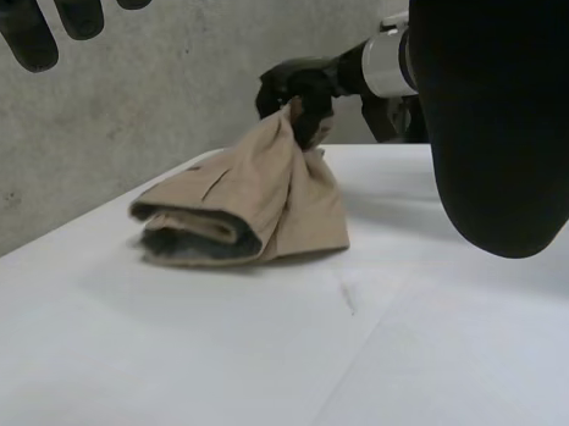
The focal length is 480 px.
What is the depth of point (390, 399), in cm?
29.8
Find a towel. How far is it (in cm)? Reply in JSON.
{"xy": [260, 202], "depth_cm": 47.6}
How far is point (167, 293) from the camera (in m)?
0.481
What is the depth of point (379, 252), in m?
0.470
